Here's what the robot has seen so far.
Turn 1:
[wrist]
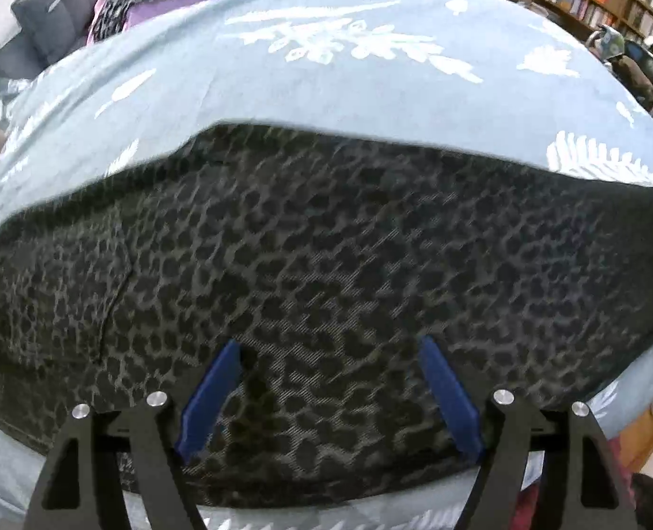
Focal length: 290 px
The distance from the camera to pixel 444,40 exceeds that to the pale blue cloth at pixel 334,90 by 62 millimeters.
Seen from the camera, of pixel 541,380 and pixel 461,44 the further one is pixel 461,44.
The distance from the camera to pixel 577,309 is 115 millimeters.
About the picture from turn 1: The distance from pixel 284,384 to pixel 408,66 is 307 millimeters.
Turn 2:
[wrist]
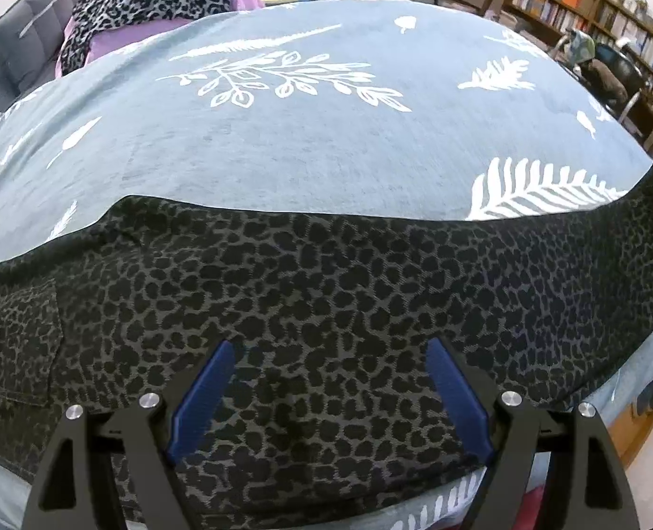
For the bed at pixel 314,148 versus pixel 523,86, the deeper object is pixel 523,86.
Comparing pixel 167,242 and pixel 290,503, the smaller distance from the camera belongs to pixel 290,503.
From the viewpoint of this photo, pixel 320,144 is 244 millimeters away.
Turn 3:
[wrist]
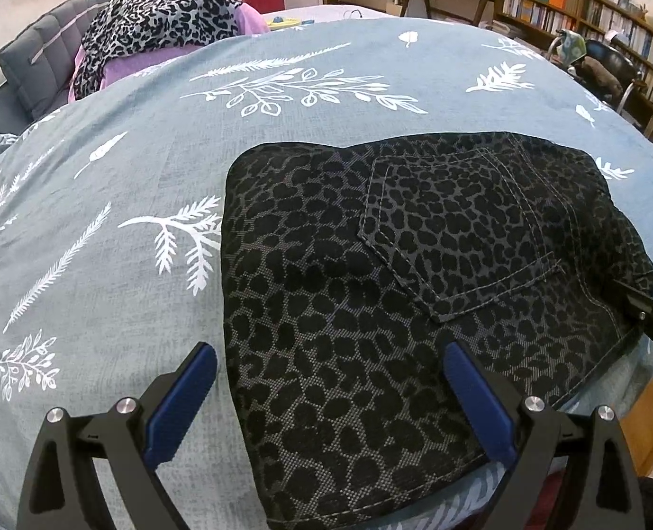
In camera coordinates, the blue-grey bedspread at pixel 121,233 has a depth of 212 millimeters.
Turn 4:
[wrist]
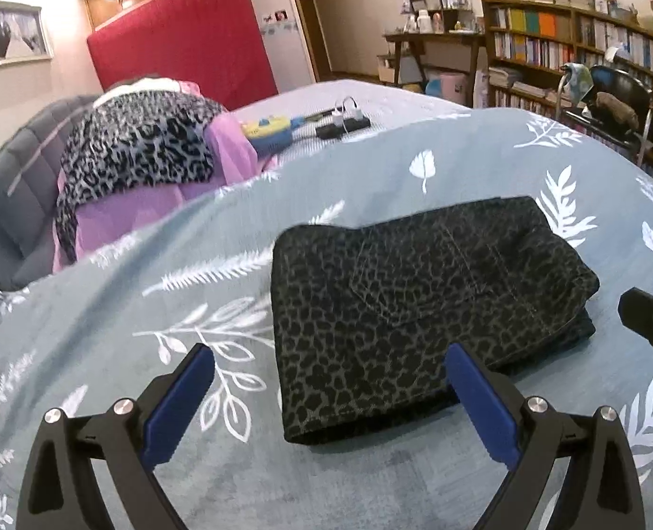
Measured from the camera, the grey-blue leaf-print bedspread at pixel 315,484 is 167 millimeters away.
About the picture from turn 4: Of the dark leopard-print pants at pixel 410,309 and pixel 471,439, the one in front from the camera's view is pixel 471,439.
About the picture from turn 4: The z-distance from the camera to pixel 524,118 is 473 millimeters.
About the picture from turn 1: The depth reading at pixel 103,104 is 246 millimeters.
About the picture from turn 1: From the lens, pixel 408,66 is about 245 millimeters away.
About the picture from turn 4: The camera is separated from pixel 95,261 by 397 millimeters.
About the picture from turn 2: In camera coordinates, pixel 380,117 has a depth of 269 millimeters.
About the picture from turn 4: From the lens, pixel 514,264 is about 231 millimeters away.
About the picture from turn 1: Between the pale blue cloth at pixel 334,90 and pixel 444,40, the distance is 225 millimeters.
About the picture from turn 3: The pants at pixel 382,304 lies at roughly 118 millimeters from the camera.
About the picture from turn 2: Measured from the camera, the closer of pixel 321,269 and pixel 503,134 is pixel 321,269.
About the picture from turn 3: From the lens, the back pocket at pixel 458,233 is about 133 millimeters away.
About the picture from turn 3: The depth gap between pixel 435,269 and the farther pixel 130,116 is 231 millimeters.
